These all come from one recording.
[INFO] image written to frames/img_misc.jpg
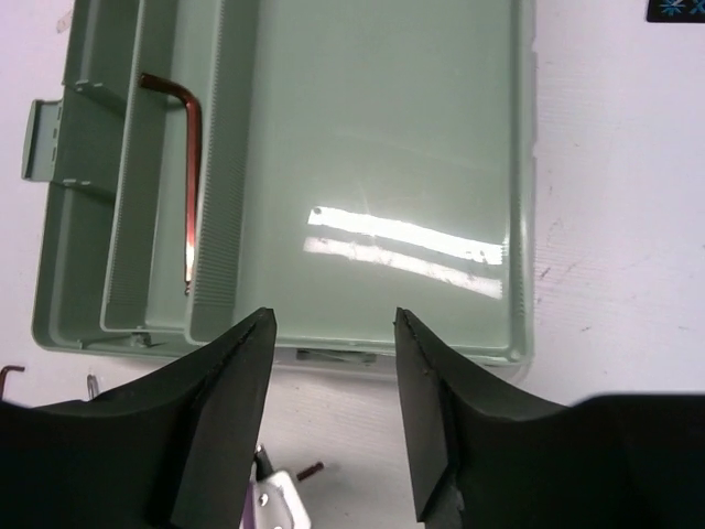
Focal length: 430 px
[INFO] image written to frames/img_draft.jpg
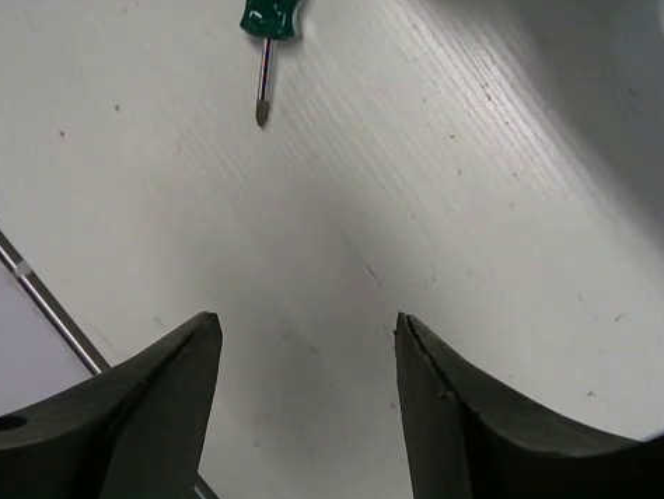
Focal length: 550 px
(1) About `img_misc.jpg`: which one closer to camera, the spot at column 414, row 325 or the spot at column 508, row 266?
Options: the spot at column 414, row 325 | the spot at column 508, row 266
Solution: the spot at column 414, row 325
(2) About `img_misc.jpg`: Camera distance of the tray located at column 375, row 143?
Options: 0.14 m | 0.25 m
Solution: 0.25 m
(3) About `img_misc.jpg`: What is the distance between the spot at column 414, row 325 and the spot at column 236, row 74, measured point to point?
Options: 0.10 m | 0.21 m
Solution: 0.21 m
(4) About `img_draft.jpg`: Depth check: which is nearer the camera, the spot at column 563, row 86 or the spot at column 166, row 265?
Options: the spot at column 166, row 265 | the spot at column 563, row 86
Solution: the spot at column 563, row 86
